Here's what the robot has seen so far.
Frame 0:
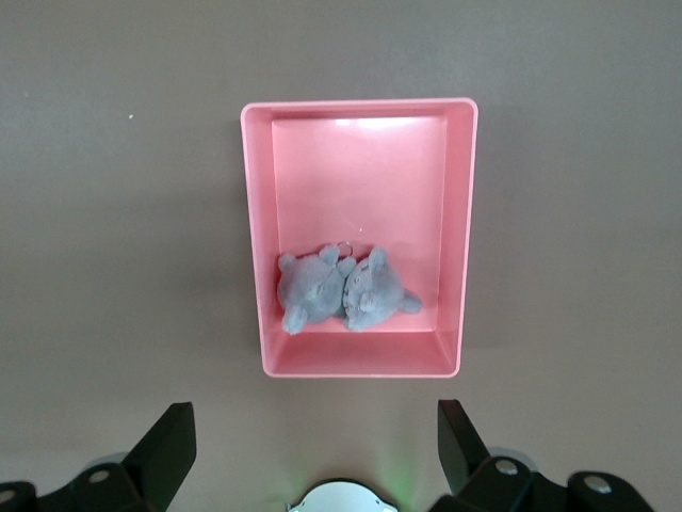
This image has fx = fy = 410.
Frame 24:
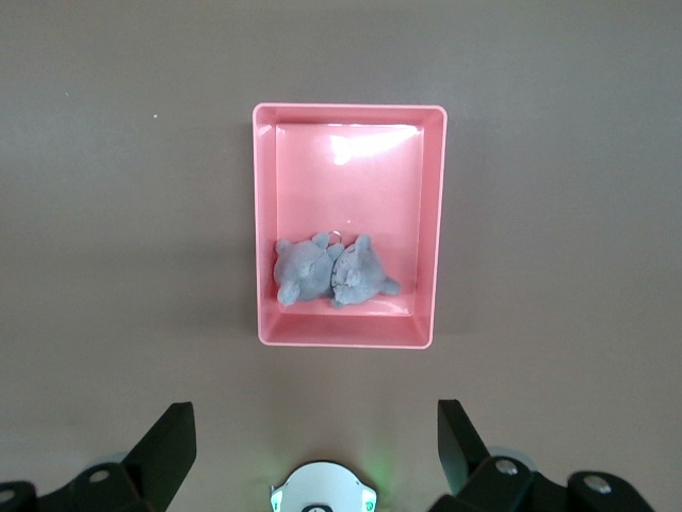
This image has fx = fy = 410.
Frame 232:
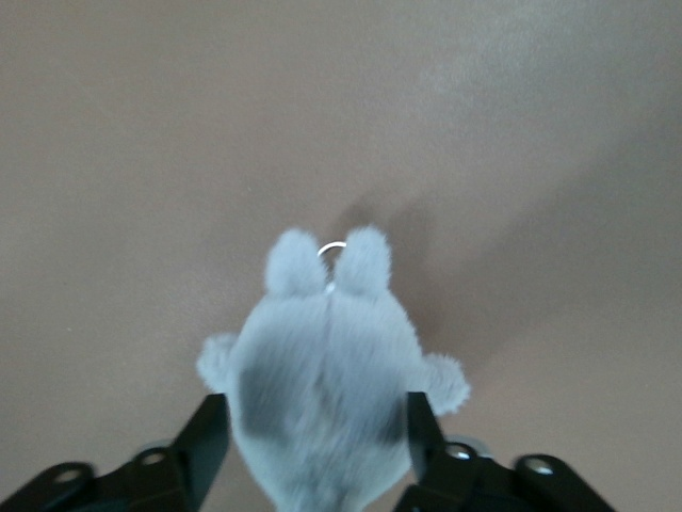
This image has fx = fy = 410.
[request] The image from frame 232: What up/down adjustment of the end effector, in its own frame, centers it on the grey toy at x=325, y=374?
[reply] Moving 2 centimetres up aligns it.
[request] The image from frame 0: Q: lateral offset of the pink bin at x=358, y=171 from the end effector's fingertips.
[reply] That's 3 centimetres to the right.
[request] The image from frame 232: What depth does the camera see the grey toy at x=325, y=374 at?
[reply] That's 14 centimetres.
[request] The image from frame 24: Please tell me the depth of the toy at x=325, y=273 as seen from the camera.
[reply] Its depth is about 60 centimetres.
